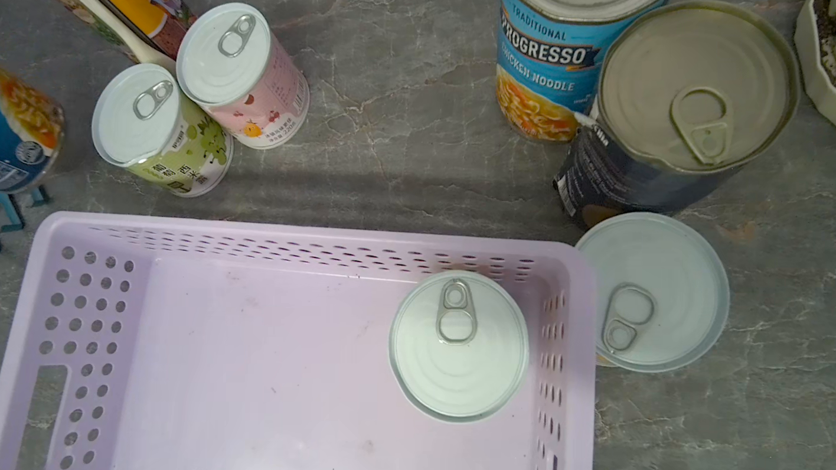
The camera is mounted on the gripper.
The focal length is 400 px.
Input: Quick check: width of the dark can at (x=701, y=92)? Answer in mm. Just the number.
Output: 72
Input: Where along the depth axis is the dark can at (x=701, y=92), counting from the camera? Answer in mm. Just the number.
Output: 167
